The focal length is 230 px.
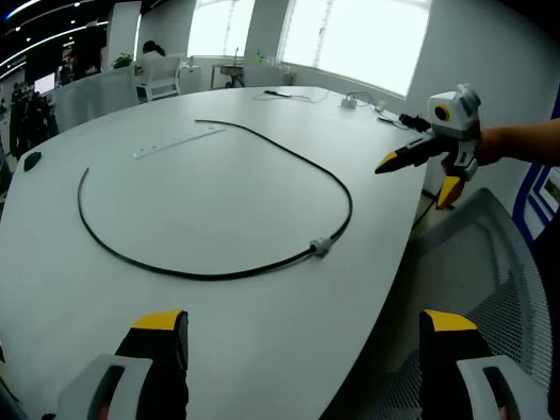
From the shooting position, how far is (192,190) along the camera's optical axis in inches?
15.43

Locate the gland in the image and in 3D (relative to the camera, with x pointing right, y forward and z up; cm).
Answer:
[323,245], at (6.0, 31.0, -4.9)

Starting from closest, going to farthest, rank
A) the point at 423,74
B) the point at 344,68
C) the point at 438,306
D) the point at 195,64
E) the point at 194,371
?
1. the point at 194,371
2. the point at 438,306
3. the point at 423,74
4. the point at 344,68
5. the point at 195,64

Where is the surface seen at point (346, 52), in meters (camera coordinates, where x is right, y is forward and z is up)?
(0.708, 2.043, 1.815)

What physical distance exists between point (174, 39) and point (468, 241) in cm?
605.6

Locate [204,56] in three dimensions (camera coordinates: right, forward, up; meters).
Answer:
(-1.487, 3.367, 2.860)

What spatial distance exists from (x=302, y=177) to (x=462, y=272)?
0.362 metres

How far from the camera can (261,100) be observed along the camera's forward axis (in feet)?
3.514

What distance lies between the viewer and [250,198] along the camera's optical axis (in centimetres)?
39.8

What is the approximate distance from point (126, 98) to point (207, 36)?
3.708 meters

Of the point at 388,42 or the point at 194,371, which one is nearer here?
the point at 194,371

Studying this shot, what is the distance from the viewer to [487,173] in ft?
5.102

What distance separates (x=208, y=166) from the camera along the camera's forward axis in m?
0.467

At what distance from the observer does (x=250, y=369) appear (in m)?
0.180

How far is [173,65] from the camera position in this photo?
230.1cm

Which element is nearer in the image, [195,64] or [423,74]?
[423,74]

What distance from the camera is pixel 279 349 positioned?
0.661 ft

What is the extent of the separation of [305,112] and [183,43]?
4.731 meters
